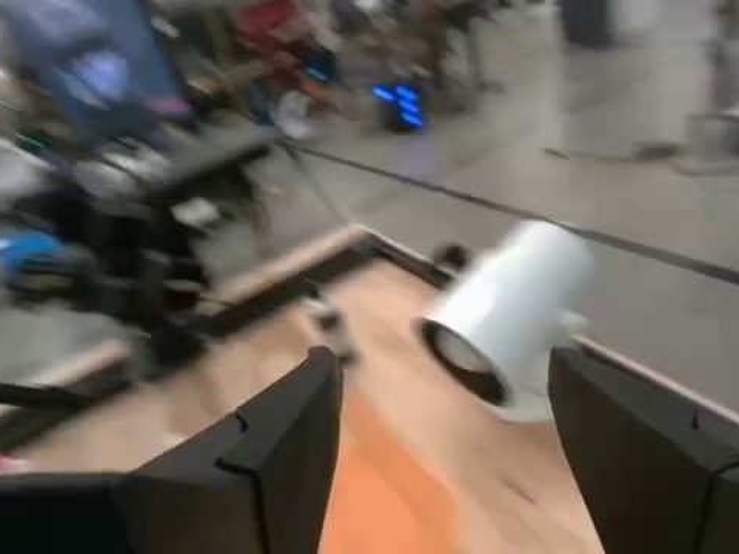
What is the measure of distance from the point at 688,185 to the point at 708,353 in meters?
1.366

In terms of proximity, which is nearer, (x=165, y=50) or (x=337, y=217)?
(x=165, y=50)

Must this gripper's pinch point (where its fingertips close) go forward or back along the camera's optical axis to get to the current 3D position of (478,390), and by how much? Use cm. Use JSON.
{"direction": "forward", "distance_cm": 34.9}

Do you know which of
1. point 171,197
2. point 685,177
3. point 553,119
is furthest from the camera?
point 553,119

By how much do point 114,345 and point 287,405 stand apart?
2.875 ft

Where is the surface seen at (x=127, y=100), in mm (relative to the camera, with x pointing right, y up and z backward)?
(-570, 416, -1211)

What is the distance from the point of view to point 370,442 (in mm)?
517

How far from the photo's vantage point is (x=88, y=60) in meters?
1.215

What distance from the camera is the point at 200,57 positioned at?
433.2cm

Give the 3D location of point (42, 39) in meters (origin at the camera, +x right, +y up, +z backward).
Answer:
(-0.809, 0.591, -1.284)

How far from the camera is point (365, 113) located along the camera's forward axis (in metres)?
5.269

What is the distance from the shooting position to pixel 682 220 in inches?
93.22

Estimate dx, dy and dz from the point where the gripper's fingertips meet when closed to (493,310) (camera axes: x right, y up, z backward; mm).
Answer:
(86, -8, -302)

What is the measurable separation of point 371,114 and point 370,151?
728 mm

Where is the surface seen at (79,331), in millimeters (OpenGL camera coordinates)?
(-1705, -322, -3033)

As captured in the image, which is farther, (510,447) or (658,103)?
(658,103)

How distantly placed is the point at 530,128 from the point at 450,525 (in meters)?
4.143

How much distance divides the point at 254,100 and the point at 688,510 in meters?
5.123

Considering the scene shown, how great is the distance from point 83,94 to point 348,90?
163.04 inches

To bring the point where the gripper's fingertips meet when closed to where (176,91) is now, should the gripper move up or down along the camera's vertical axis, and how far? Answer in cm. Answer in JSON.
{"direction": "up", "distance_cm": 40.5}

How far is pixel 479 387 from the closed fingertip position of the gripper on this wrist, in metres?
0.365

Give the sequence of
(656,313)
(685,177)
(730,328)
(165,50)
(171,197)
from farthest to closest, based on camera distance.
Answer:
(685,177) → (656,313) → (730,328) → (171,197) → (165,50)

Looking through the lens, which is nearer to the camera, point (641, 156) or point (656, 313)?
point (656, 313)

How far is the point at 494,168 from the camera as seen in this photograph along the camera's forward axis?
3.592 meters

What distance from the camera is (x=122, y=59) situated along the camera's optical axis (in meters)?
1.119

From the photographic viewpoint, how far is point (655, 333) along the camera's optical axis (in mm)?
1811

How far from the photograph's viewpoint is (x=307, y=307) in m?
0.798
